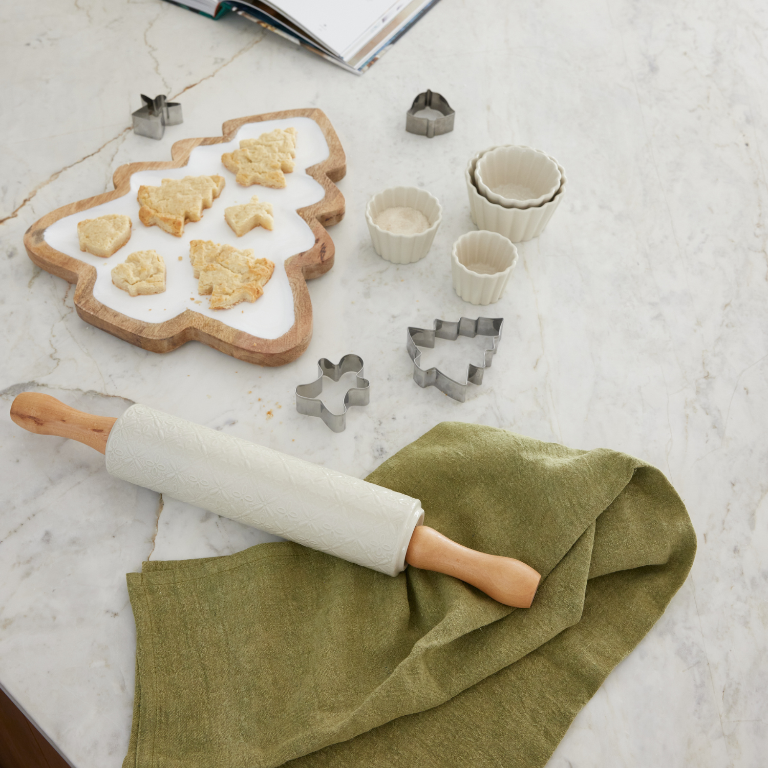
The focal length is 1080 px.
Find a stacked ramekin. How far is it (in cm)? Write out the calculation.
Location: (506, 180)
Endpoints: (467, 186), (563, 194)
Size in the image = √((563 - 467)² + (194 - 186)²) = 96 px
Physical size ≈ 8.6 cm
Depth = focal length × physical size / size in the image = 1080 × 8.6 / 96 = 96.8 cm
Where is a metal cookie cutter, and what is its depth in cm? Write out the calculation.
Location: (453, 336)
Endpoints: (413, 376), (503, 322)
Size in the image = √((503 - 413)² + (376 - 322)²) = 105 px
Physical size ≈ 8.8 cm
Depth = focal length × physical size / size in the image = 1080 × 8.8 / 105 = 90.5 cm
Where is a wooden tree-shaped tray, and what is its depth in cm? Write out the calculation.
Location: (190, 316)
Endpoints: (75, 296), (342, 217)
Size in the image = √((342 - 75)² + (296 - 217)²) = 278 px
Physical size ≈ 23.6 cm
Depth = focal length × physical size / size in the image = 1080 × 23.6 / 278 = 91.7 cm
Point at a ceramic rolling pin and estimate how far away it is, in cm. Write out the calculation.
Location: (276, 492)
Endpoints: (15, 400), (537, 584)
Size in the image = √((537 - 15)² + (584 - 400)²) = 553 px
Physical size ≈ 40.4 cm
Depth = focal length × physical size / size in the image = 1080 × 40.4 / 553 = 78.9 cm
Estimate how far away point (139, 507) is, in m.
0.829
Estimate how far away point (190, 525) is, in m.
0.820
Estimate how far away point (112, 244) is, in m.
0.929
